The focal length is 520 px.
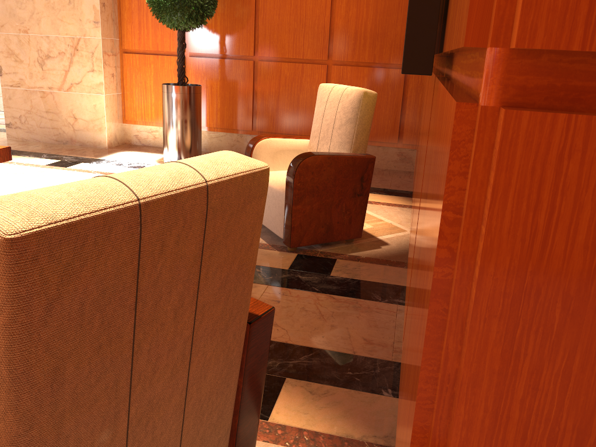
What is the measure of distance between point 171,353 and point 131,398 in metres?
0.10

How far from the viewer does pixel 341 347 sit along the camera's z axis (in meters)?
2.12

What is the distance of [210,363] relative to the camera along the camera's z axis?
3.48 ft

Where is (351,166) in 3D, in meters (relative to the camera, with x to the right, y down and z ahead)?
(0.32, -0.22, 3.10)

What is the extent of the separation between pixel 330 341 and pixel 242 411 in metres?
0.96

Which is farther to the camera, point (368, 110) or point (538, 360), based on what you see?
point (368, 110)

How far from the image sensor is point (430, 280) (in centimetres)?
57

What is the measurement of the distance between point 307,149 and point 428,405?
3.12 metres

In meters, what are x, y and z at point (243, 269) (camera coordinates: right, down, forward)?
(-0.11, 0.13, 1.05)

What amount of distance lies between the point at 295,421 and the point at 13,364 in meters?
1.21

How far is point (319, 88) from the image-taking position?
11.6 ft

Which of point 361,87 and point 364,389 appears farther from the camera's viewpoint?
point 361,87

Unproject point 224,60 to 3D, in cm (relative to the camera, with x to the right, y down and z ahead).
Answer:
(-80, -154, 559)

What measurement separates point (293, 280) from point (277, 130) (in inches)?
125

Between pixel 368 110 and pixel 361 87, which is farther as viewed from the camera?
pixel 361 87

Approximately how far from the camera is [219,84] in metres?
5.68

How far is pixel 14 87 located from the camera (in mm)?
5896

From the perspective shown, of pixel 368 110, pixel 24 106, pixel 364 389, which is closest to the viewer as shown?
pixel 364 389

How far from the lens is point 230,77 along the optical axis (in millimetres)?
5629

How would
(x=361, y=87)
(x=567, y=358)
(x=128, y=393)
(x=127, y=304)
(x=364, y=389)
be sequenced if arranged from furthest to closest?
(x=361, y=87) > (x=364, y=389) > (x=128, y=393) > (x=127, y=304) > (x=567, y=358)

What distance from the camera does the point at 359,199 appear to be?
10.5 ft

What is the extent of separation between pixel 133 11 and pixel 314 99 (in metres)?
2.23

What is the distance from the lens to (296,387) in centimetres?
186
